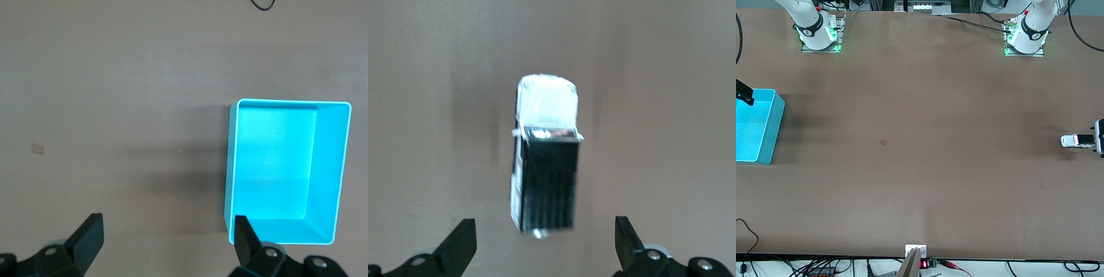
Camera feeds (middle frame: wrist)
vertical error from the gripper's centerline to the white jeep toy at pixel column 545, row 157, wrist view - 5 centimeters up
